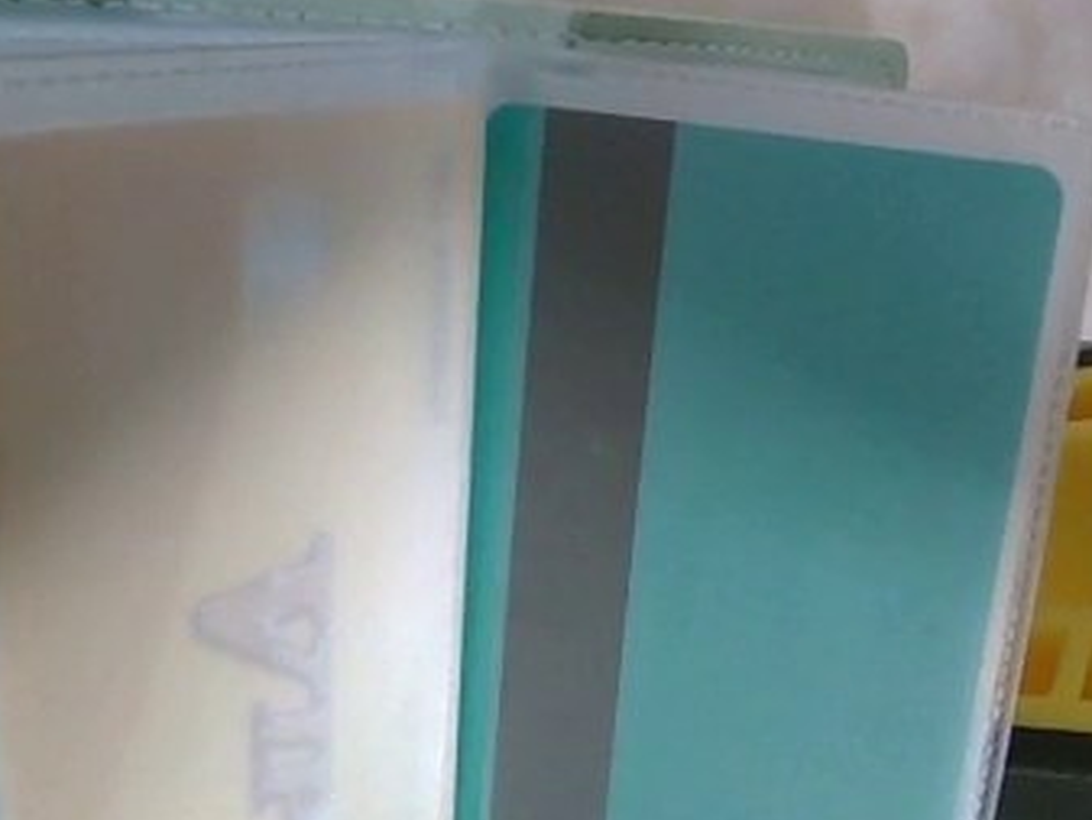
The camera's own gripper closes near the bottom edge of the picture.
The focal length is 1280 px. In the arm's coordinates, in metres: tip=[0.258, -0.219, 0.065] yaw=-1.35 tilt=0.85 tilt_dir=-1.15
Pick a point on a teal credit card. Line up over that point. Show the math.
Teal credit card: at (772, 559)
Going straight down, the gripper lands at: (428, 654)
Gap right in the image ≈ 0.018 m
Gap up in the image ≈ 0.011 m
Image right, in the arm's axes = (cos(yaw), sin(yaw)) = (cos(-1.35), sin(-1.35)) = (0.219, -0.976)
Image up, in the arm's axes = (-sin(yaw), cos(yaw)) = (0.976, 0.219)
Move = gap right * image right + gap up * image up = 0.018 * (0.219, -0.976) + 0.011 * (0.976, 0.219) = (0.015, -0.015) m
New position = tip + move = (0.258, -0.219) + (0.015, -0.015) = (0.273, -0.234) m
Distance to move = sqrt(0.015^2 + (-0.015)^2) = 0.021 m
Lined up before moving (within 0.02 m)? 0.021 >= 0.02, so no
